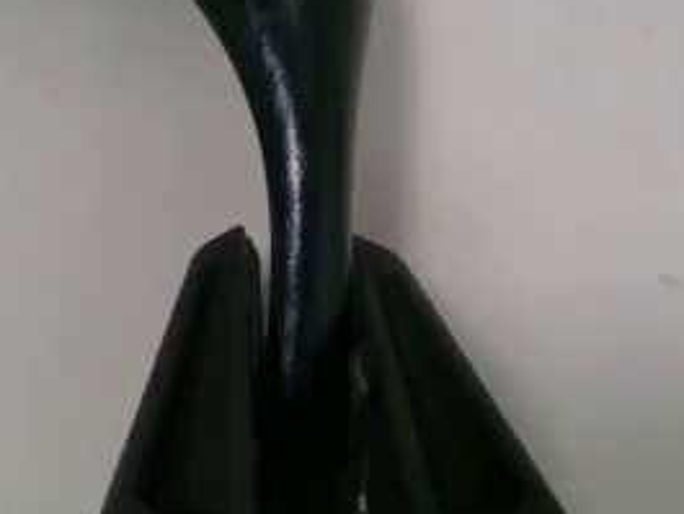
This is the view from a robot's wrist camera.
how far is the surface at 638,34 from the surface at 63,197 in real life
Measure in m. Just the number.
0.107
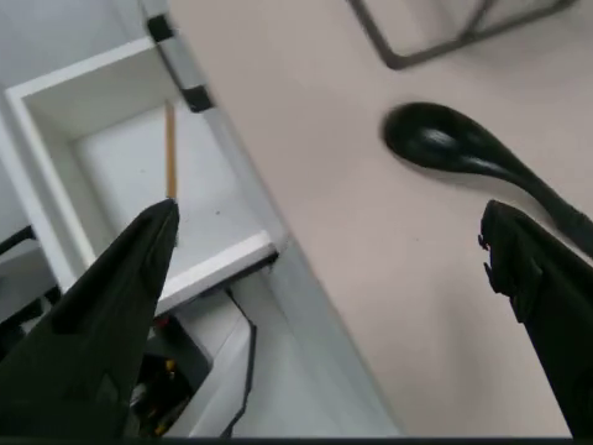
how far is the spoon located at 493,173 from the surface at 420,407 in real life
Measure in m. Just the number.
0.128
